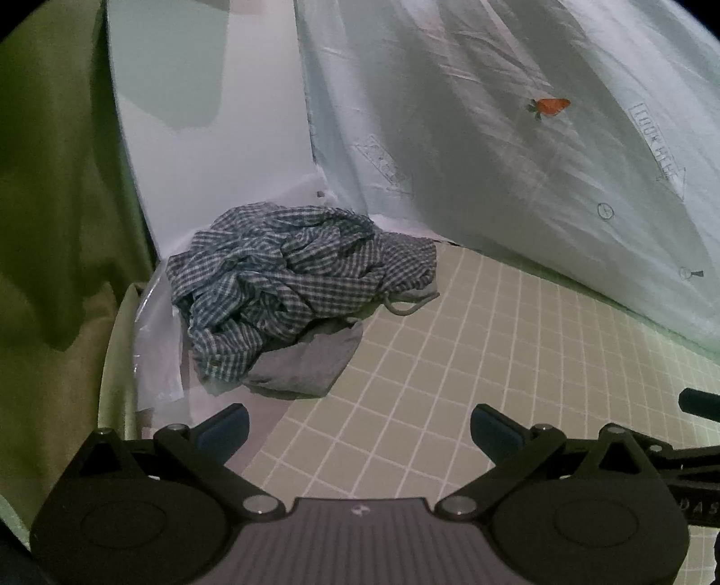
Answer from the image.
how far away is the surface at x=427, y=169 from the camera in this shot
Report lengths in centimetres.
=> Approximately 53.4 cm.
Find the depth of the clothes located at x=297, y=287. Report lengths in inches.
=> Looks like 14.7 in.
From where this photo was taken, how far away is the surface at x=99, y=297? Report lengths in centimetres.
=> Approximately 37.7 cm.
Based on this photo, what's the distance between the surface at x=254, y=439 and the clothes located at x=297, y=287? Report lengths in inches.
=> That's roughly 6.8 in.
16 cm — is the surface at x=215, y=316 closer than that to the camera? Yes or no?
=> no
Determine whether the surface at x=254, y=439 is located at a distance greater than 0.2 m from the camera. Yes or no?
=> yes
